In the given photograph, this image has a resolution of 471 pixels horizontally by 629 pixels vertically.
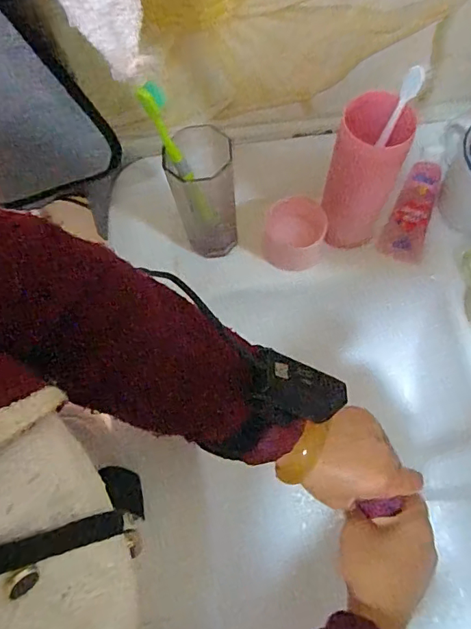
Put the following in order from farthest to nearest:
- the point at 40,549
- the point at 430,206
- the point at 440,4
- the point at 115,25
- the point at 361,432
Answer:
the point at 430,206 > the point at 440,4 > the point at 361,432 > the point at 115,25 > the point at 40,549

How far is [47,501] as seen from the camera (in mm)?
211

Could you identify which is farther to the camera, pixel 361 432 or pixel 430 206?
pixel 430 206

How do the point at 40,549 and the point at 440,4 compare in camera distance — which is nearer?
the point at 40,549

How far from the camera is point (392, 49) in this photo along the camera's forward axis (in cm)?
46.7

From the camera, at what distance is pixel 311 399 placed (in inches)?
13.47

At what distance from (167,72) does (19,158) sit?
161 mm

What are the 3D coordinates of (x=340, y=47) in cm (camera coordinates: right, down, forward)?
(10.0, -25.4, 45.8)

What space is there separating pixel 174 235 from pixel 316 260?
15.6cm

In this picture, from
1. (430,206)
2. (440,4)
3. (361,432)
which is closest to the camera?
(361,432)

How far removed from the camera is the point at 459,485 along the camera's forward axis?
0.522m

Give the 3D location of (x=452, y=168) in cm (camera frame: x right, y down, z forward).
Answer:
(23.1, -15.5, 51.2)

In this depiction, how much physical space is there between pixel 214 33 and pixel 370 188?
0.196 m

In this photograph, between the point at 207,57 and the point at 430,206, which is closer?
the point at 207,57

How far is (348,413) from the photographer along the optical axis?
15.75 inches

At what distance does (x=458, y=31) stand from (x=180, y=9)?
0.262 m

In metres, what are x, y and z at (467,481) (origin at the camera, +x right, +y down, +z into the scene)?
(0.250, 0.180, 0.517)

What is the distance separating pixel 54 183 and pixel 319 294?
0.974ft

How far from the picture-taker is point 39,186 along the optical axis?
1.501 ft

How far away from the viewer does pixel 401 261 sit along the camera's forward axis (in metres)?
0.505

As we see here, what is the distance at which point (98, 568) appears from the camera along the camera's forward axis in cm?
22.6

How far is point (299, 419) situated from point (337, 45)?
0.352m

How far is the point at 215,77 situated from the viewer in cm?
47.3
